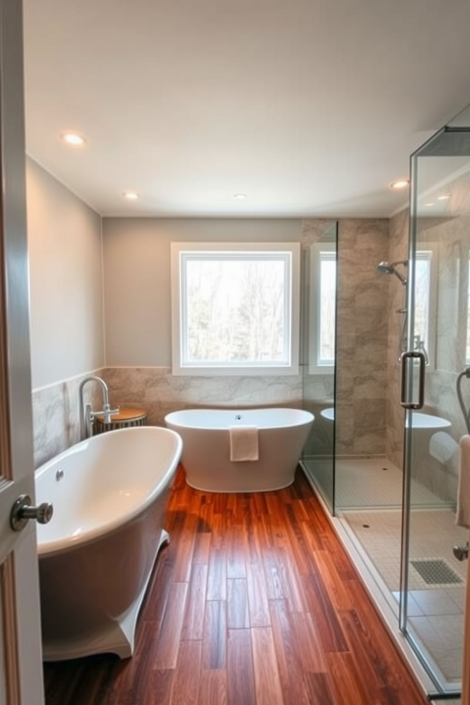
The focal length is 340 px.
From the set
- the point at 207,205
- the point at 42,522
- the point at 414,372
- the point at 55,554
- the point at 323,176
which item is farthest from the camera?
the point at 207,205

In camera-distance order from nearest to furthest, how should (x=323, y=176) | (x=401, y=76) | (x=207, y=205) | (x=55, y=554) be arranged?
(x=55, y=554)
(x=401, y=76)
(x=323, y=176)
(x=207, y=205)

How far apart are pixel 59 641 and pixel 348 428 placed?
2.78m

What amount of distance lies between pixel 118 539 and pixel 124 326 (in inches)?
88.8

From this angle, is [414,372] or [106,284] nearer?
[414,372]

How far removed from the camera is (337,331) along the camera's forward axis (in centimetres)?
304

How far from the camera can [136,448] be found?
8.38 feet

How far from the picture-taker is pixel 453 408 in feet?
6.41

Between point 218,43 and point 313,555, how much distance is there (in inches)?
101

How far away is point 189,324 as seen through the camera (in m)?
3.37

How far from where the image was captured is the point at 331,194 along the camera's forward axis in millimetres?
2688

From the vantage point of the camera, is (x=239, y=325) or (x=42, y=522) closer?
(x=42, y=522)

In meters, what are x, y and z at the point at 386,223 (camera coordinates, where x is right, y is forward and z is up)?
(1.48, 3.28, 1.26)

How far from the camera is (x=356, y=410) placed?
3.39 m

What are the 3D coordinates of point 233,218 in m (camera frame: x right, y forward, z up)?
(-0.02, 3.24, 1.29)

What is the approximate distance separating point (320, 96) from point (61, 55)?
1074 mm

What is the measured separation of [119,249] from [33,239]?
3.91ft

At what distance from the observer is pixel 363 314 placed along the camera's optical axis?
11.0 ft

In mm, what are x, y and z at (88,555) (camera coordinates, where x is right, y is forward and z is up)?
(-539, 1237, -744)

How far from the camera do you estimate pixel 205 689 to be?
50.5 inches

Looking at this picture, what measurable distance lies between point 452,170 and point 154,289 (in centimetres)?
245

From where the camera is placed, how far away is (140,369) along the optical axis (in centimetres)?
326

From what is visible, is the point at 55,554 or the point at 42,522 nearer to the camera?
the point at 42,522
